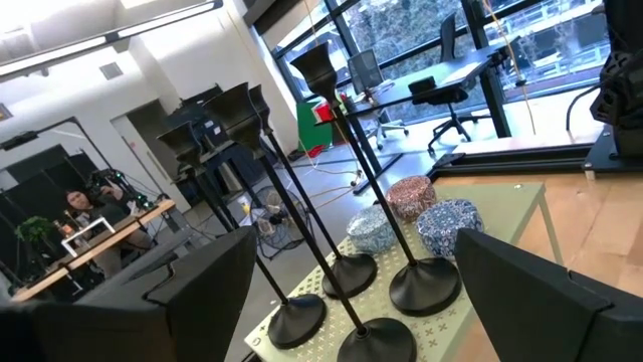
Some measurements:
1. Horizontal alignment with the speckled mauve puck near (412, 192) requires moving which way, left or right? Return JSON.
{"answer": "right"}
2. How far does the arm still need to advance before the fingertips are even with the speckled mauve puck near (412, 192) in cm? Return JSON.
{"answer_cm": 29.1}
